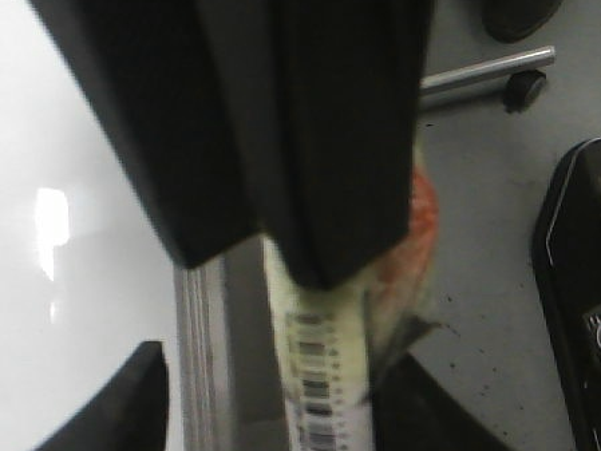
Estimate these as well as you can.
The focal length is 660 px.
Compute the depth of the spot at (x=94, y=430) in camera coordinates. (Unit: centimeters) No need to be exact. 8
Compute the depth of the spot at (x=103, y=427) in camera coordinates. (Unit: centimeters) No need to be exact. 8
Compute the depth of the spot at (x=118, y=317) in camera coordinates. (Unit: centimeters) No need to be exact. 23
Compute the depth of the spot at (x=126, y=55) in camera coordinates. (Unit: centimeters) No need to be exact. 7
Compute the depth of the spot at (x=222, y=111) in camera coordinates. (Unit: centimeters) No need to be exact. 8
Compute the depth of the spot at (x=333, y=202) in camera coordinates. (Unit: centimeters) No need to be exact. 7
